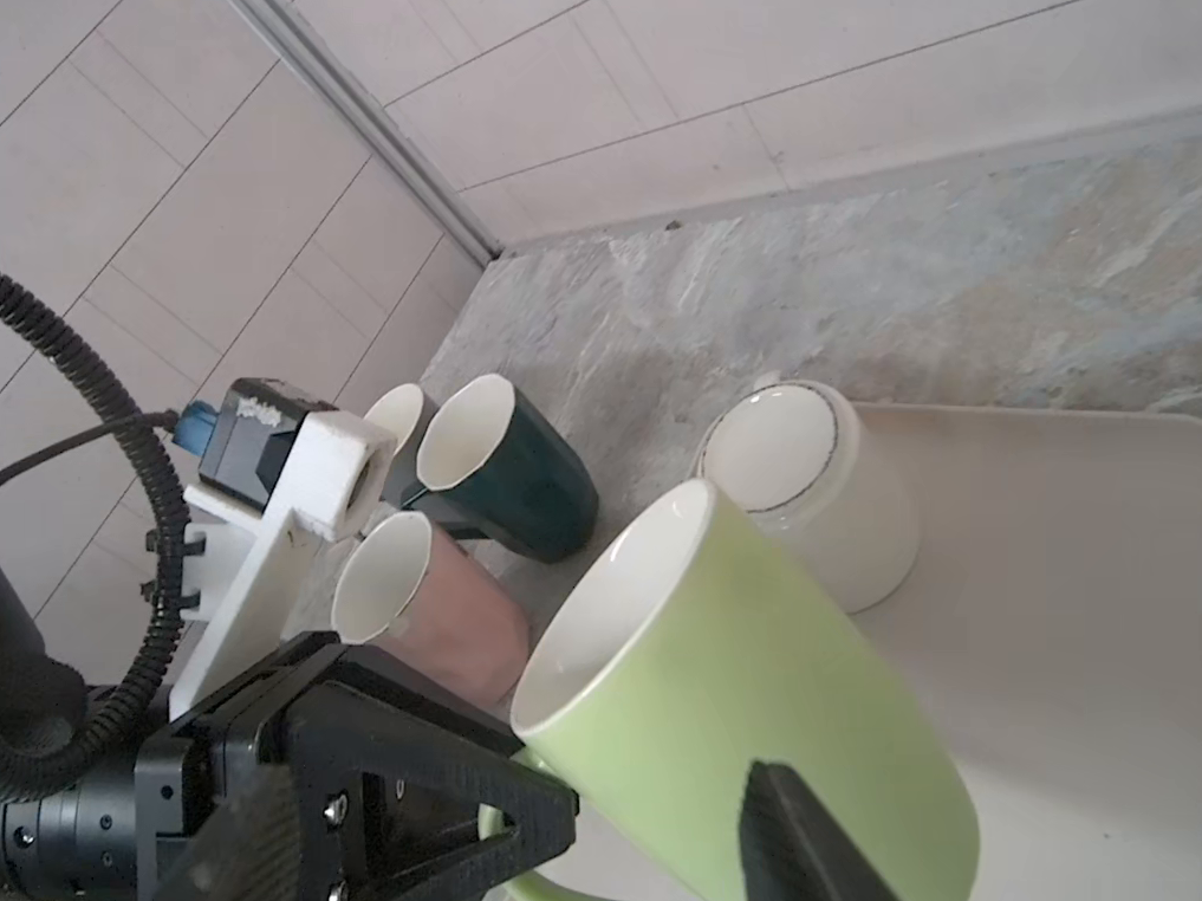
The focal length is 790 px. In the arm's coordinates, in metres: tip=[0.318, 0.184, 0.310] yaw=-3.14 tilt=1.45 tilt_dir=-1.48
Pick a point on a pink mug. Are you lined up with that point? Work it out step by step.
Pink mug: pixel (452, 613)
Where the gripper would land if lowered vertically: below the image
Gap right in the image ~ -0.200 m
Gap up in the image ~ 0.250 m
Image right, in the arm's axes = (cos(yaw), sin(yaw)) = (cos(-3.14), sin(-3.14)) = (-1.000, -0.002)
Image up, in the arm's axes = (-sin(yaw), cos(yaw)) = (0.002, -1.000)
Move = gap right * image right + gap up * image up = -0.200 * (-1.000, -0.002) + 0.250 * (0.002, -1.000) = (0.201, -0.250) m
New position = tip + move = (0.318, 0.184) + (0.201, -0.250) = (0.519, -0.066) m
Length of the move = sqrt(0.201**2 + (-0.250)**2) = 0.321 m
Lined up (within 0.02 m)? 0.321 >= 0.02, so no
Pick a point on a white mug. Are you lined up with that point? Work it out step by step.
White mug: pixel (818, 500)
Where the gripper would land if lowered vertically: below the image
Gap right in the image ~ 0.013 m
Gap up in the image ~ 0.204 m
Image right, in the arm's axes = (cos(yaw), sin(yaw)) = (cos(-3.14), sin(-3.14)) = (-1.000, -0.002)
Image up, in the arm's axes = (-sin(yaw), cos(yaw)) = (0.002, -1.000)
Move = gap right * image right + gap up * image up = 0.013 * (-1.000, -0.002) + 0.204 * (0.002, -1.000) = (-0.013, -0.204) m
New position = tip + move = (0.318, 0.184) + (-0.013, -0.204) = (0.305, -0.020) m
Length of the move = sqrt((-0.013)**2 + (-0.204)**2) = 0.204 m
Lined up (within 0.02 m)? 0.204 >= 0.02, so no
